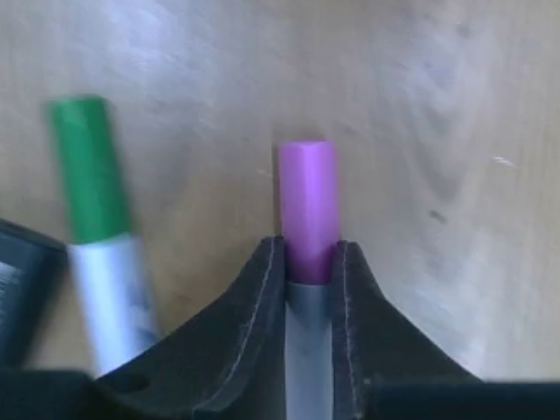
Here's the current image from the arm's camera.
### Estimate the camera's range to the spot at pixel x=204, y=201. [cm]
15.3 centimetres

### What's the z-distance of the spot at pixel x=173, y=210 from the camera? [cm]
15.3 centimetres

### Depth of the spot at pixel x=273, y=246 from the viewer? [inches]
5.5 inches

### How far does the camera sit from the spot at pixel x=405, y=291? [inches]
6.3 inches

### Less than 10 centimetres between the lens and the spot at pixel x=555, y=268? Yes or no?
no

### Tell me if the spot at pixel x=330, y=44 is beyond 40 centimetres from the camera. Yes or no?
no

